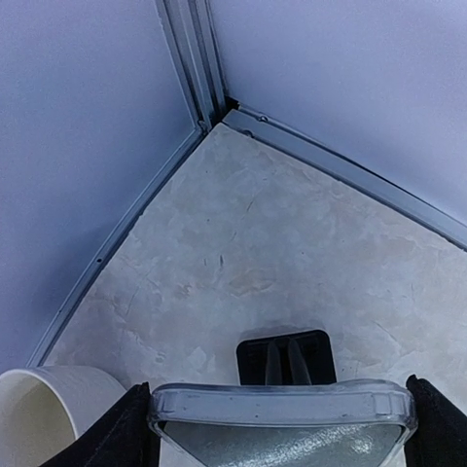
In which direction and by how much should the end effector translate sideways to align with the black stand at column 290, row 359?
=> The lateral move that lines the hand up with the black stand at column 290, row 359 is 0.3 inches right.
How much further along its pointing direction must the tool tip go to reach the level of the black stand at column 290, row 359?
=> Counting only the direction the gripper points, the black stand at column 290, row 359 is ahead of the jaw tips by 3.5 inches.
